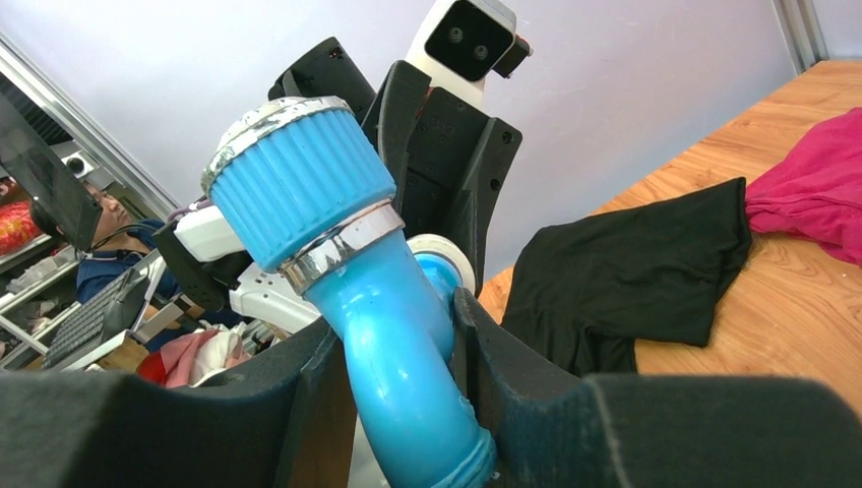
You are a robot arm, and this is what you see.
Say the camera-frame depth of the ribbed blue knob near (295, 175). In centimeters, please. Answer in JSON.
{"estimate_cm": 8.9}

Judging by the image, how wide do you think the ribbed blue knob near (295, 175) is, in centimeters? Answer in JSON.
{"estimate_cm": 3.5}

